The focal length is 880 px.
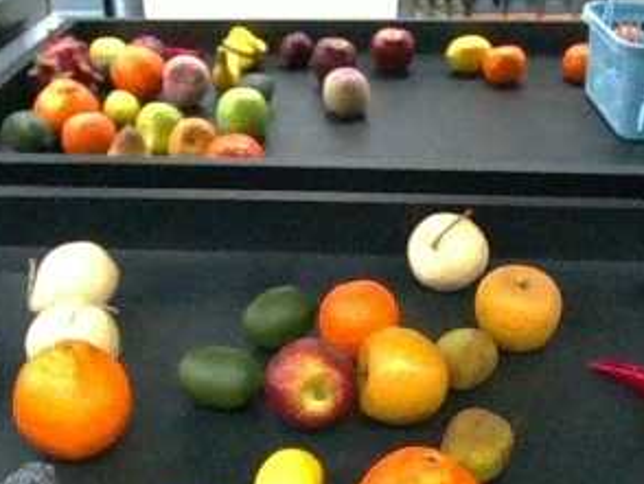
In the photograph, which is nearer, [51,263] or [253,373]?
[253,373]

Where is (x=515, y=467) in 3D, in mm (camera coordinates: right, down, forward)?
(162, 189, 717)

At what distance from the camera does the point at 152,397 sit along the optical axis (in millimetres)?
802

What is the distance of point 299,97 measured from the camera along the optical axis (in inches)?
65.07

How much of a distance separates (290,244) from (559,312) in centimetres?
34.8

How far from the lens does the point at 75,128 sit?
1310 mm

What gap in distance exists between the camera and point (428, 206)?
104.6 cm

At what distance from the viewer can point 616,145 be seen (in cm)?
143.3

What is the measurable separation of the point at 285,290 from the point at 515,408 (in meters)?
0.261

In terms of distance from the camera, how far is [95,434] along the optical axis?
2.316 ft

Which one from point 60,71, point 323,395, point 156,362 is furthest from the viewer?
point 60,71

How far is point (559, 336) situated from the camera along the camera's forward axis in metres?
0.893

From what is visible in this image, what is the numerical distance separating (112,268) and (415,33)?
3.954 feet

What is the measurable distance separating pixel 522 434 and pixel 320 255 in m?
0.379

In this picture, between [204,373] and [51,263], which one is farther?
[51,263]

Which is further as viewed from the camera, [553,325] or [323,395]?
[553,325]

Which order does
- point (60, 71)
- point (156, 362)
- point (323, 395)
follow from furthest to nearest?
point (60, 71)
point (156, 362)
point (323, 395)

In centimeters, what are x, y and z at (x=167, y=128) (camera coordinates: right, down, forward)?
(-23.2, -17.0, 133.2)

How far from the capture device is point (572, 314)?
3.051ft

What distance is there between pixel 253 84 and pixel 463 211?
73.1 cm

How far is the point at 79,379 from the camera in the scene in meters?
0.703

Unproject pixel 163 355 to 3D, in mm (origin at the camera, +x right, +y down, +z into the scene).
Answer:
(-158, 114, 864)
